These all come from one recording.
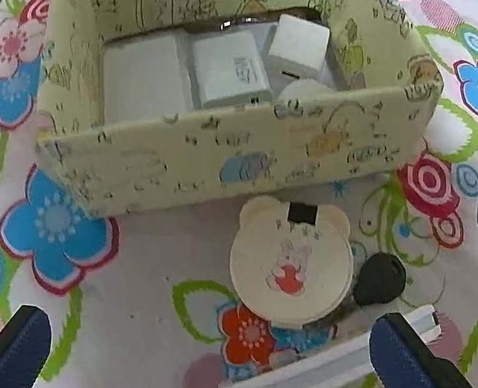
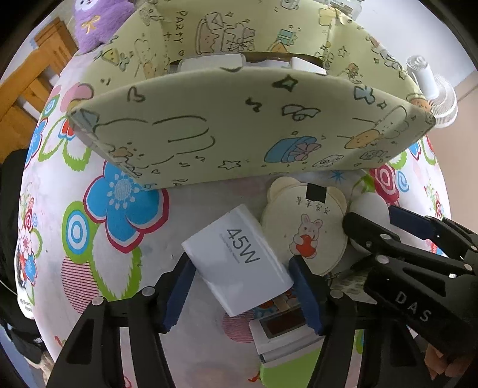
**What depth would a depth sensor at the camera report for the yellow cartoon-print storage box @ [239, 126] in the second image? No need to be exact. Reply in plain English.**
About 64 mm from the camera.

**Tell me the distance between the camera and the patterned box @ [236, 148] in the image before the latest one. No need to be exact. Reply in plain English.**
About 181 mm from the camera.

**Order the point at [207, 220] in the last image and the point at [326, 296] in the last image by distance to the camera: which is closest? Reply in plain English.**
Closer: the point at [326, 296] in the last image

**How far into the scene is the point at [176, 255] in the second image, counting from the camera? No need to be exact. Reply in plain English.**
124 mm or so.

